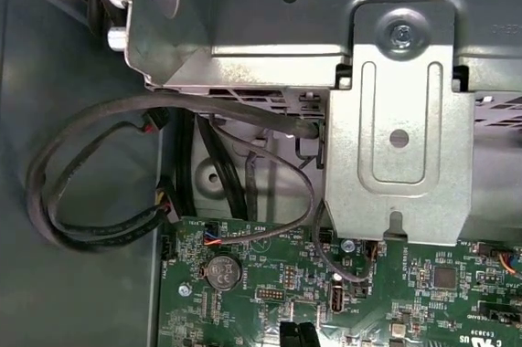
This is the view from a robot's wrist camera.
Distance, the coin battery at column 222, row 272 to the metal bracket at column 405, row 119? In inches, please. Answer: 5.4
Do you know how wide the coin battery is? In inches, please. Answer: 0.8
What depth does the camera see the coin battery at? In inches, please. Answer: 8.4
